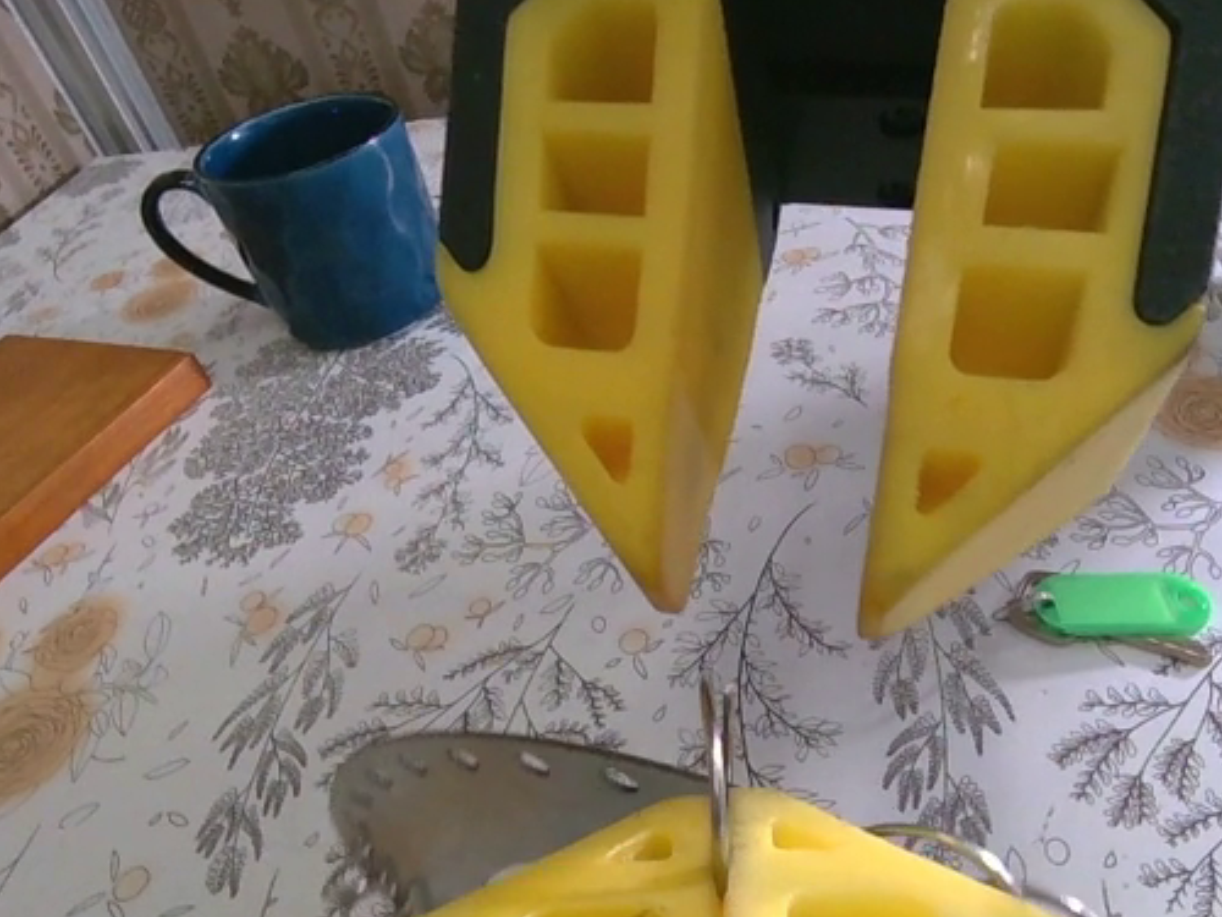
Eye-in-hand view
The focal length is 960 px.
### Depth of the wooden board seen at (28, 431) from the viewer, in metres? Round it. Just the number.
0.39

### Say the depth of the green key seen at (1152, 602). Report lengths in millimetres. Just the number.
266

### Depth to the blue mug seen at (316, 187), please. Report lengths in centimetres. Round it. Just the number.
38

